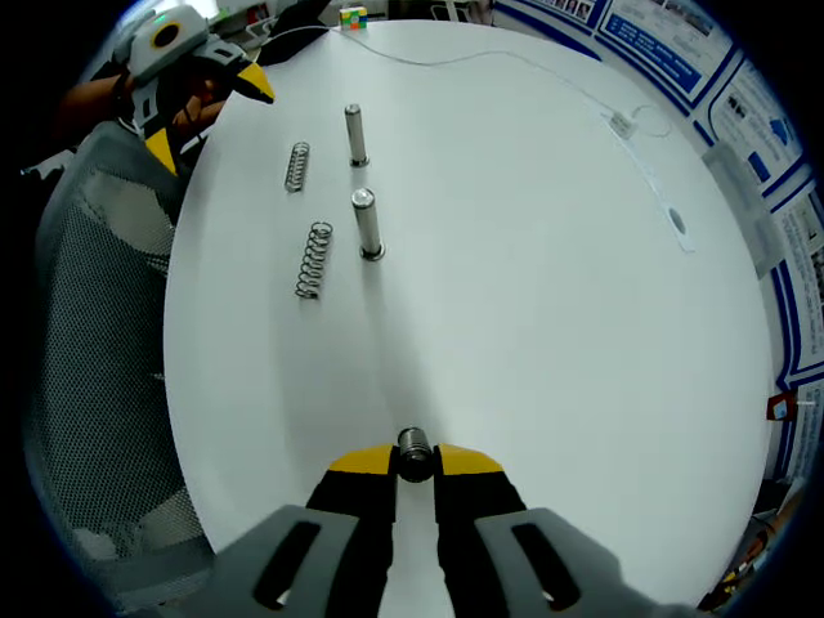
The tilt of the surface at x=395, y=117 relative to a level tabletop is 0°.
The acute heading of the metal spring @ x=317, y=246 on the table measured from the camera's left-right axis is 85°.
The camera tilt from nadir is 16°.
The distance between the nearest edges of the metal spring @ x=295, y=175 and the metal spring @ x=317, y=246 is 1.5 inches.
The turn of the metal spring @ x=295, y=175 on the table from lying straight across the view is 85°.
